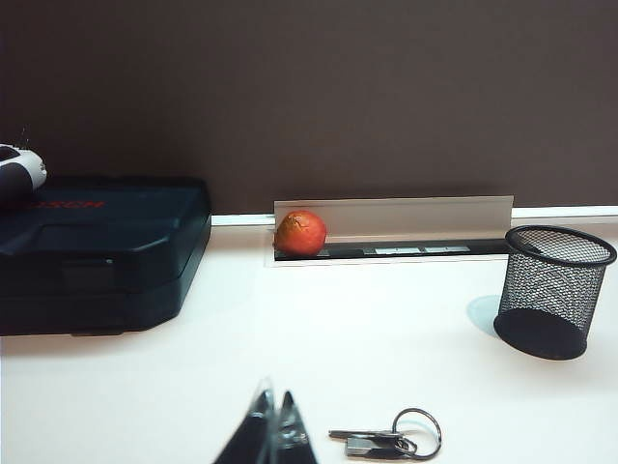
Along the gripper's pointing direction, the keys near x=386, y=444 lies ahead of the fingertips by 13.3 cm.
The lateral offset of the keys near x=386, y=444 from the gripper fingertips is 5.6 cm to the right.
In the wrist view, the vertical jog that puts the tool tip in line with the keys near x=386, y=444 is 19.8 cm down.
